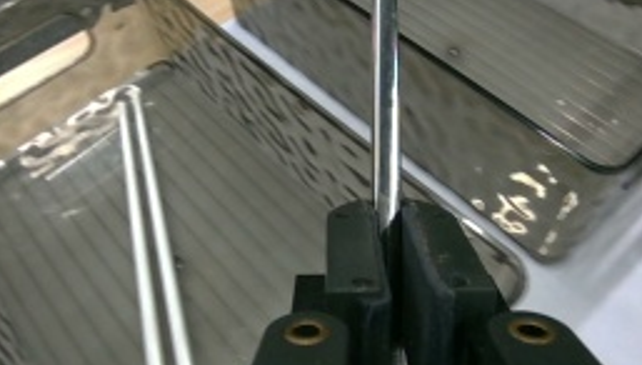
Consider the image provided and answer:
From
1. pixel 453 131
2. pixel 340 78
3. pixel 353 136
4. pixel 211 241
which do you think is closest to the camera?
pixel 353 136

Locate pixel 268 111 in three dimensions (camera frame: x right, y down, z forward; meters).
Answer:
(-0.024, -0.033, 0.255)

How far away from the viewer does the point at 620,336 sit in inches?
8.77

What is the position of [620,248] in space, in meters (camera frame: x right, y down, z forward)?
(0.140, 0.031, 0.246)

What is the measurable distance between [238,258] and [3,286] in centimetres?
11.6

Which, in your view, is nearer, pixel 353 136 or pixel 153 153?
pixel 353 136

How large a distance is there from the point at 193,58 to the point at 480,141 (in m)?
0.164

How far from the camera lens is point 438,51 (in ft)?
1.082

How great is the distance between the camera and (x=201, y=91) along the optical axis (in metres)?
0.327

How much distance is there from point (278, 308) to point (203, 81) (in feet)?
0.462

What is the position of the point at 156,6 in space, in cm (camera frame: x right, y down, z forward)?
(-8.8, -9.4, 29.8)

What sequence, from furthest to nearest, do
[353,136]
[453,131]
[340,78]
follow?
[340,78]
[453,131]
[353,136]

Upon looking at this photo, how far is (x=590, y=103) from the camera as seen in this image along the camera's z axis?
0.295 meters

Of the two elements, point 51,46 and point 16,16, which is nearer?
point 16,16

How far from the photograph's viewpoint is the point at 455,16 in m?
0.347

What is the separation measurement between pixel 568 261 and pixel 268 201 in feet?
0.483

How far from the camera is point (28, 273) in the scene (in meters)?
0.269

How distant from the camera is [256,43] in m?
0.355

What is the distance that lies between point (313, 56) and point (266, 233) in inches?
4.12

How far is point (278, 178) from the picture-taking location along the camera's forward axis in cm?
28.5

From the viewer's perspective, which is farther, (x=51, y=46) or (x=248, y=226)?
(x=51, y=46)

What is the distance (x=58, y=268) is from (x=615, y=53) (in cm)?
32.6

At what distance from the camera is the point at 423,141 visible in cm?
26.3
